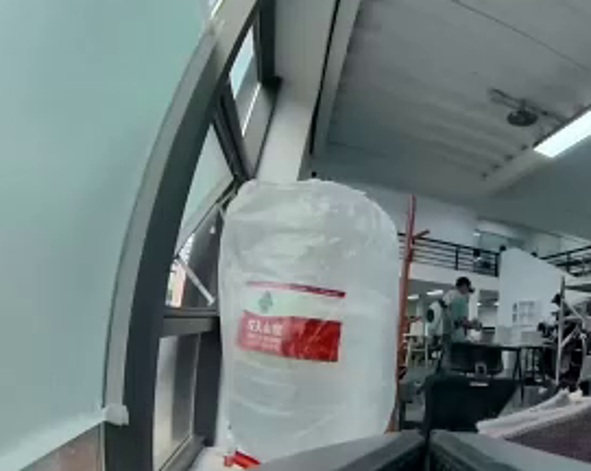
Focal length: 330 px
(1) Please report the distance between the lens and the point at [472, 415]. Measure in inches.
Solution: It's 55.0 in away.
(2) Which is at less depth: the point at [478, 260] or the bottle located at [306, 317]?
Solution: The bottle located at [306, 317] is the nearer one.
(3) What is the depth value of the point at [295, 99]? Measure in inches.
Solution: Close to 86.8 in.
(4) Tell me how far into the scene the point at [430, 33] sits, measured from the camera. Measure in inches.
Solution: About 69.9 in from the camera.
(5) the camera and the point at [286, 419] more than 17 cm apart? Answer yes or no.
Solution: yes
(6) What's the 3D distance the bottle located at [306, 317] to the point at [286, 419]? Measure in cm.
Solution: Best guess: 14.3 cm.
